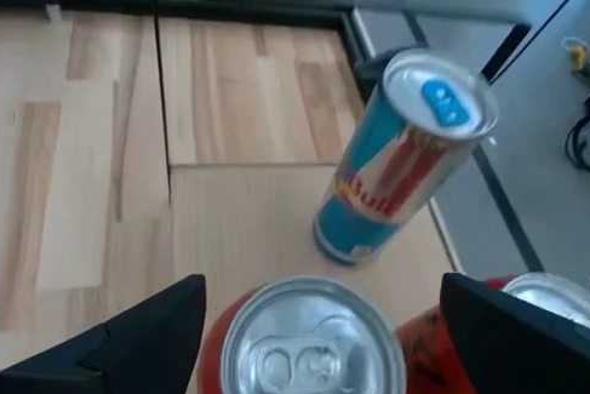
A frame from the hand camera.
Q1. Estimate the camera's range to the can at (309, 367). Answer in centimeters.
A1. 10.9

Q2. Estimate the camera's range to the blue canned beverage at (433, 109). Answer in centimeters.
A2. 16.4

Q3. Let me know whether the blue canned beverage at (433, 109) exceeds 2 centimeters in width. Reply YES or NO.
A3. YES

